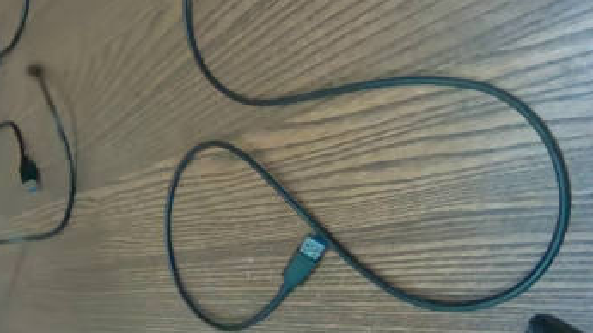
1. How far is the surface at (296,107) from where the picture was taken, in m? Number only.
0.349
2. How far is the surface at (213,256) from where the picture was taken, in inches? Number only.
16.2
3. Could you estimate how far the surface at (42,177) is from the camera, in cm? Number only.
59.1
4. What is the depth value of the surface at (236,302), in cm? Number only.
39.9
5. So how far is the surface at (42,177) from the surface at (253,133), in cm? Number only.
33.1
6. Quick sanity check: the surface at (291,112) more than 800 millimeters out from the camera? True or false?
False.
